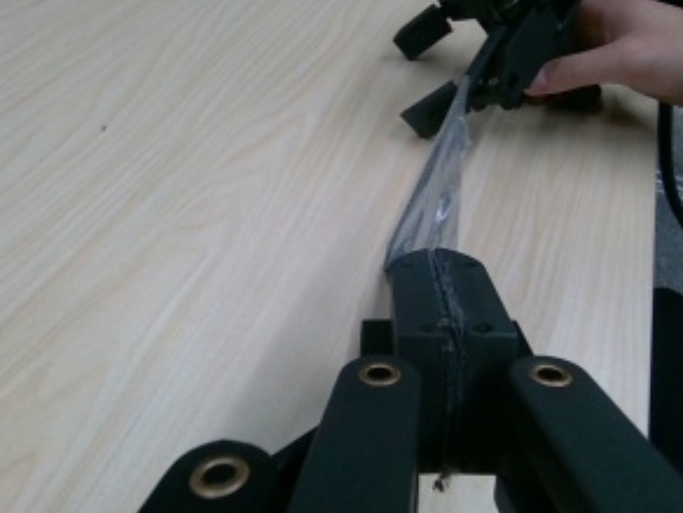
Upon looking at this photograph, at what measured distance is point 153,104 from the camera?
349mm

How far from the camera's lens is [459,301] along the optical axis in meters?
0.092

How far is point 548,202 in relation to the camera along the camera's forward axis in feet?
0.995

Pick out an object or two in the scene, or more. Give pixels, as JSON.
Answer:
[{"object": "tube", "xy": [438, 188]}]

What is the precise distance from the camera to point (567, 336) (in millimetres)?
246

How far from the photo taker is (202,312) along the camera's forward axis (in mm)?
251

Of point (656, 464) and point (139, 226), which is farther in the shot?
point (139, 226)

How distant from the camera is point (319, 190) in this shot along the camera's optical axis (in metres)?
0.304

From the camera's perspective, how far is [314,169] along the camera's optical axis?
0.315 metres

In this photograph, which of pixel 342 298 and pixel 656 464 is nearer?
pixel 656 464

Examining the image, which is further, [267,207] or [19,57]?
[19,57]

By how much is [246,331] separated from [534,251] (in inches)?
6.36

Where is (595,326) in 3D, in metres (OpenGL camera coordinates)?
(0.130, -0.036, -0.249)

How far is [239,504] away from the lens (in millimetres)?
54

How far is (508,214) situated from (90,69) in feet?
0.998

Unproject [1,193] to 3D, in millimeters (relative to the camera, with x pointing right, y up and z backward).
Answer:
(-186, 35, -296)

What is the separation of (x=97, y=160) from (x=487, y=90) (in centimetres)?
23.3

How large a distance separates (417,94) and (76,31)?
0.862 ft
